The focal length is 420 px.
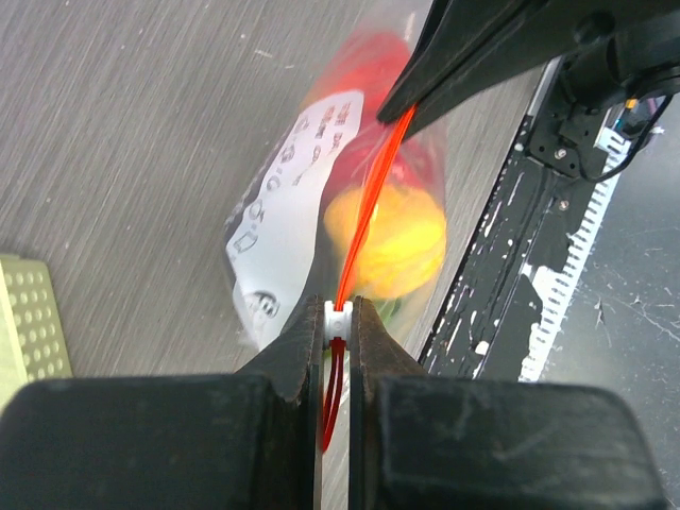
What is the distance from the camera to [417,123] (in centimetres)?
15.5

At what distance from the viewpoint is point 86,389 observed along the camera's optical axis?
0.112 feet

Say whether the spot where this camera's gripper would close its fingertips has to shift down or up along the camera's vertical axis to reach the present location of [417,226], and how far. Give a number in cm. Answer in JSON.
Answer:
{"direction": "up", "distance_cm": 3.1}

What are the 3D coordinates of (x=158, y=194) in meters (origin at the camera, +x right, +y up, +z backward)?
(-0.166, 0.057, -0.378)

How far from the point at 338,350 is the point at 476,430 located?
0.096 metres

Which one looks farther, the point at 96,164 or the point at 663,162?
the point at 663,162

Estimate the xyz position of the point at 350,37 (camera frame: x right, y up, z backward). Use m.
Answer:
(0.009, 0.217, -0.410)

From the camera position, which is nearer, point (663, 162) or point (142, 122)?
point (142, 122)

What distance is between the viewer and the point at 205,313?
0.386m

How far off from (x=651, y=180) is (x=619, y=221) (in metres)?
0.064

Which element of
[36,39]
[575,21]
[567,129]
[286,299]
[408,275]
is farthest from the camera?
[567,129]

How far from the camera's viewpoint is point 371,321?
116 millimetres

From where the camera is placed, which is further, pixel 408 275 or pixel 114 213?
pixel 114 213

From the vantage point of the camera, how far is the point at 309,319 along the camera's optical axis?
117 mm

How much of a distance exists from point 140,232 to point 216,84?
0.154 meters

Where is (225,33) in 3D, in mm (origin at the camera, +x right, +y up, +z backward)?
(-108, 211, -389)

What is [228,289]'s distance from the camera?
0.389m

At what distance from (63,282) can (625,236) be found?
0.574 m

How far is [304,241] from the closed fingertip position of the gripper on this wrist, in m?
0.035

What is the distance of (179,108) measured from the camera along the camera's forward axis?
38.2cm

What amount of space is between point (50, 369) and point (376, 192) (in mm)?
319

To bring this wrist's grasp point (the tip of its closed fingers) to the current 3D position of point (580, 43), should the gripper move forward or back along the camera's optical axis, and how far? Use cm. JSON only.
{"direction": "back", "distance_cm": 4.1}

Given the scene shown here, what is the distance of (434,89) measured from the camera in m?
0.143

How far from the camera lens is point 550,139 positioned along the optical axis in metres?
0.440

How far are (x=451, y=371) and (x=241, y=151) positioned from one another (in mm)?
301

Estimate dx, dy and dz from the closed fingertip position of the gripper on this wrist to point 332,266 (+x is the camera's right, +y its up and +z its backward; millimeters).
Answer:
(-1, 13, -20)

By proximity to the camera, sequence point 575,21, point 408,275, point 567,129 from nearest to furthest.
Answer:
point 575,21, point 408,275, point 567,129
